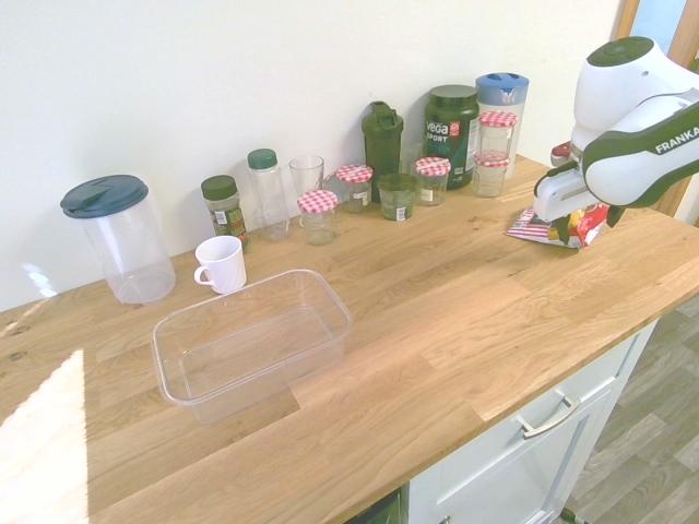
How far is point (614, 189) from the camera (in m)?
0.49
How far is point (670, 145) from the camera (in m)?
0.42
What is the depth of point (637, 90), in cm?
51.3
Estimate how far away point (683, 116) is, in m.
0.40
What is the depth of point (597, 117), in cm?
55.3
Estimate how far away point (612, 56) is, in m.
0.51
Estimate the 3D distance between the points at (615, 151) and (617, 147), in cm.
0.4
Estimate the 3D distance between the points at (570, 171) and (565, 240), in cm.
15.5
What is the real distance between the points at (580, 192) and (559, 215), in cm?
4.7
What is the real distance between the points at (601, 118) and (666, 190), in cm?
14.1
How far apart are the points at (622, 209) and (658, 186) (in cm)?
30.1
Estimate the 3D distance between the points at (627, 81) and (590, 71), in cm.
4.4
